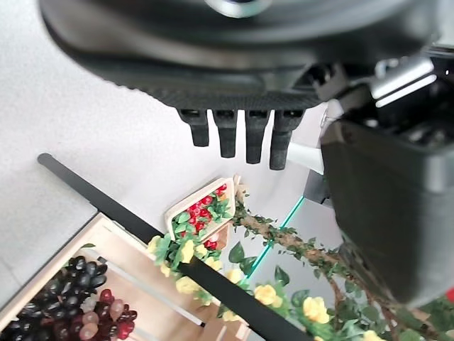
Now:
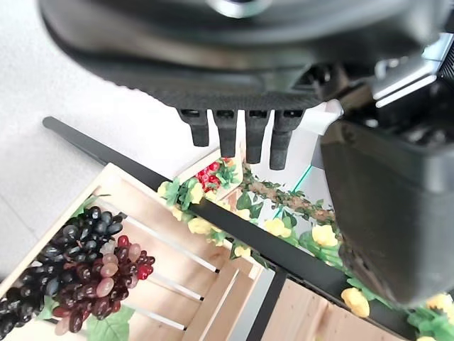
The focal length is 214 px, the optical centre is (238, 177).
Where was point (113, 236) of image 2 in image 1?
[95, 290]
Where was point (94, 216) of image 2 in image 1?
[78, 267]
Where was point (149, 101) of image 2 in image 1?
[147, 138]
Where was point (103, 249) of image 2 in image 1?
[84, 304]
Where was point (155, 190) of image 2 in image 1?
[145, 244]
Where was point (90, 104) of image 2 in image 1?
[88, 141]
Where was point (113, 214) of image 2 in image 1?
[98, 264]
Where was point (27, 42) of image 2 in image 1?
[31, 84]
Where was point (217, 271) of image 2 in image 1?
[202, 324]
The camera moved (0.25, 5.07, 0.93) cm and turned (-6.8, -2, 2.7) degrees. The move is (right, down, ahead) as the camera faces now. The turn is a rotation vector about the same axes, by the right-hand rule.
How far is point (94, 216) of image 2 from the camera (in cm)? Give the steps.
Same point in image 1: (78, 267)
Lens distortion: small
With the camera's turn undone = (78, 267) rotated by (6.8, 2, -2.7) degrees = (99, 243)
Parallax in y = 243 - 216 = 27 px
Pixels from centre = 243 - 177 = 66 px
Depth = (focal length · move down - pixels from centre · move ahead) / parallax = (214 · 5.07 - 66 · 0.93) / 27 = (1084.98 - 61.38) / 27 = 1023.6 / 27 = 37.9 cm
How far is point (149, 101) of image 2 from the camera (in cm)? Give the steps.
Same point in image 1: (147, 138)
Lens distortion: small
With the camera's turn undone = (147, 138) rotated by (6.8, 2, -2.7) degrees = (151, 116)
Parallax in y = 116 - 101 = 15 px
Pixels from centre = 116 - 177 = -61 px
Depth = (focal length · move down - pixels from centre · move ahead) / parallax = (214 · 5.07 - (-61) · 0.93) / 15 = (1084.98 - (-56.73)) / 15 = 1141.71 / 15 = 76.1 cm
